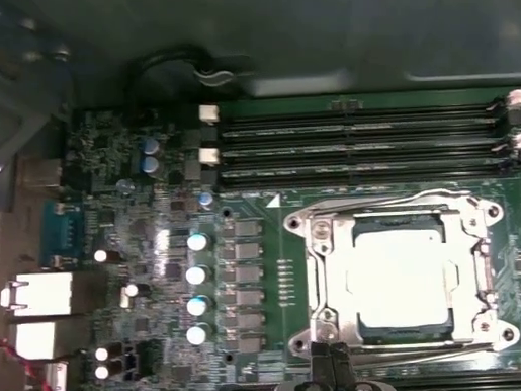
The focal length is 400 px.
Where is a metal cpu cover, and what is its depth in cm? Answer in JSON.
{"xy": [404, 276], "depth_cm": 17.7}
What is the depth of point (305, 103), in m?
0.200
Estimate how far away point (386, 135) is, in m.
0.194
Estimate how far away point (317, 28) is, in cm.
15.4
